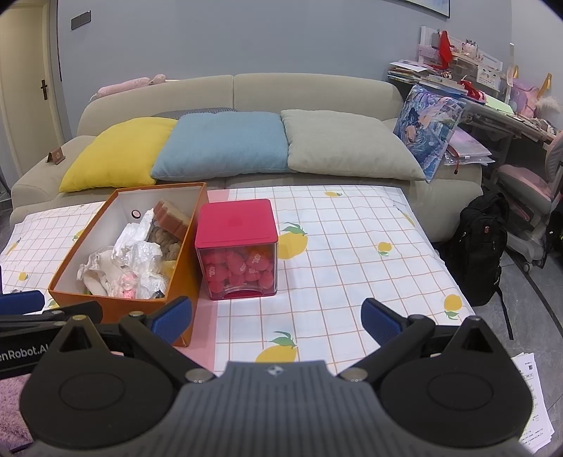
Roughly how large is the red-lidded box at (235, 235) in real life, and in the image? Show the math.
Physical size ≈ 16.4 cm
Edges: (233, 200), (240, 297)
Size in pixels = √((240 − 233)² + (297 − 200)²) = 97 px
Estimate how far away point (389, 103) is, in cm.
129.2
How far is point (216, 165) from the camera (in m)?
0.731
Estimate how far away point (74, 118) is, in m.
1.285
